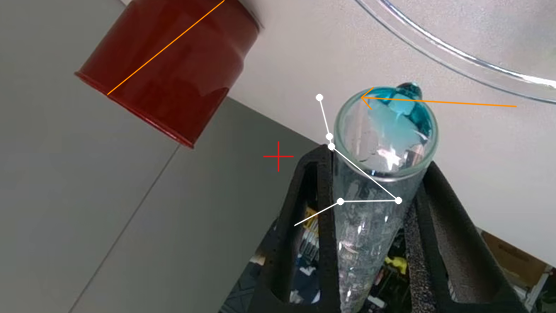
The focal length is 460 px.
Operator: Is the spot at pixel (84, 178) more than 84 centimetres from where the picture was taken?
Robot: No.
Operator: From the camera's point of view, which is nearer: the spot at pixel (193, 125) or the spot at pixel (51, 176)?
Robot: The spot at pixel (193, 125).
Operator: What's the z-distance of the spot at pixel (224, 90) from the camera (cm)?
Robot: Approx. 30.1 centimetres.
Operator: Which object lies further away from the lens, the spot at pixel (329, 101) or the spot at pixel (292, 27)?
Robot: The spot at pixel (329, 101).
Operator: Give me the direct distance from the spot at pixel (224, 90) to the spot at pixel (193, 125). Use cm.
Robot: Approx. 3.2 centimetres.
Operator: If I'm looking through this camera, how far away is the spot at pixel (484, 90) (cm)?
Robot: Approx. 20.1 centimetres.
